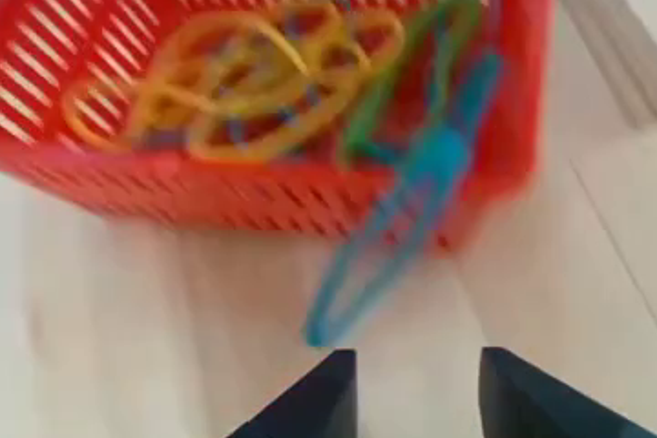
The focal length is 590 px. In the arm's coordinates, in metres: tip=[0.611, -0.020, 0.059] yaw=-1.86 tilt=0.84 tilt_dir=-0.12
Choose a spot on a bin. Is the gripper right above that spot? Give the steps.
Bin: pixel (19, 66)
Where the gripper would land: (444, 434)
Offset right in the picture ≈ -0.114 m
Offset up in the picture ≈ 0.101 m
Picture right, in the arm's axes = (cos(yaw), sin(yaw)) = (cos(-1.86), sin(-1.86)) = (-0.285, -0.958)
Picture up, in the arm's axes = (-sin(yaw), cos(yaw)) = (0.958, -0.285)
Move = offset right × picture right + offset up × picture up = -0.114 × (-0.285, -0.958) + 0.101 × (0.958, -0.285) = (0.129, 0.080) m
New position = tip + move = (0.611, -0.020) + (0.129, 0.080) = (0.740, 0.060) m
Distance to move = √(0.129² + 0.080²) = 0.152 m
Lined up (within 0.02 m)? 0.152 ≥ 0.02, so no
